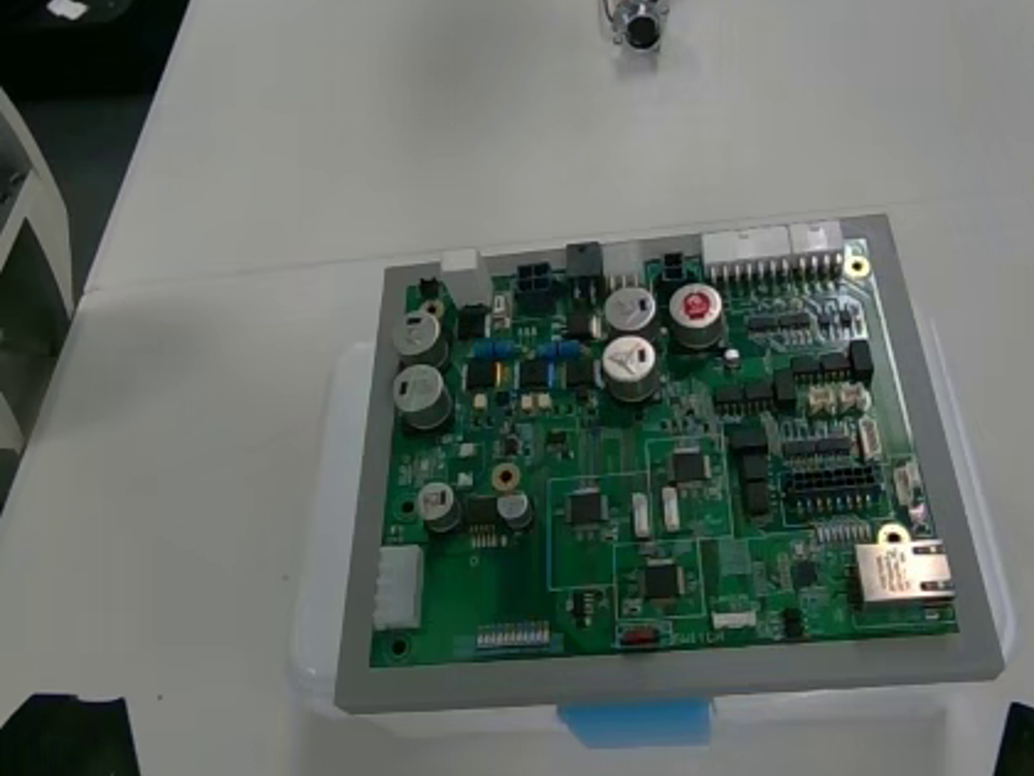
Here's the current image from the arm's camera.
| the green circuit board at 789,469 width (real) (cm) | 16.9 |
